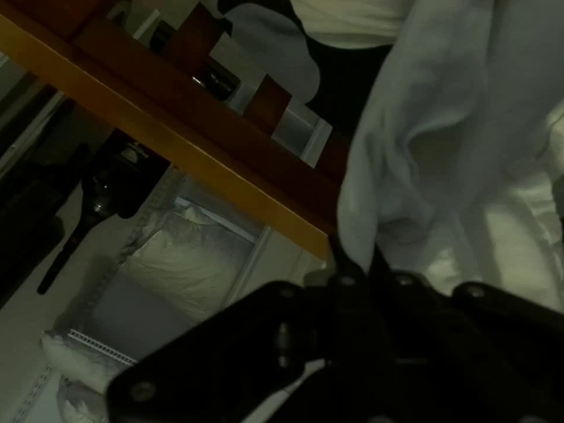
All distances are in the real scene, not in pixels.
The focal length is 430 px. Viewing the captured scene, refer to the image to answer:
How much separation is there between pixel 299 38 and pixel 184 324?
1.186 metres

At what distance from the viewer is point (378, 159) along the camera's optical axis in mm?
149

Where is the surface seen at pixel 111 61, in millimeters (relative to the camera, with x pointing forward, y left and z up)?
(369, 147, 130)

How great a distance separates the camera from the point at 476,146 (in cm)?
18.0

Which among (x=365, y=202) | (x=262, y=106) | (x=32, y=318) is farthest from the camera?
(x=32, y=318)

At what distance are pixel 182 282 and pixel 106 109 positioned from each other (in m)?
1.012

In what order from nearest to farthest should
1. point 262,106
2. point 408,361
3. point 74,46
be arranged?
point 408,361
point 74,46
point 262,106

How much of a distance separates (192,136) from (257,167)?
6.9 cm

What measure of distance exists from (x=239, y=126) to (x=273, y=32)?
9.0 cm

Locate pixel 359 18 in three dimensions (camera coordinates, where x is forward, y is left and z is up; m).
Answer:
(0.324, -0.058, 0.144)

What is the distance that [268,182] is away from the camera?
0.406 meters

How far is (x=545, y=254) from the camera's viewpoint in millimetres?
187

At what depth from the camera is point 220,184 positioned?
40.6cm

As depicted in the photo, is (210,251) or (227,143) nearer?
(227,143)

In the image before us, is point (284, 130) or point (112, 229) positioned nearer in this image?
point (284, 130)

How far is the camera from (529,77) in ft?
0.572

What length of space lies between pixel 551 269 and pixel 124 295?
51.99 inches

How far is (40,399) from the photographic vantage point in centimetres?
121.2

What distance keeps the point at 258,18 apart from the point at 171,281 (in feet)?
3.583

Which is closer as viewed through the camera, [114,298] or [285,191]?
[285,191]

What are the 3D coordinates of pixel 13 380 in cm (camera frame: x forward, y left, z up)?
(118.8, 75.3, -47.6)

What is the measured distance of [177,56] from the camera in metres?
0.422

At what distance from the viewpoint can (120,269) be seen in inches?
52.53
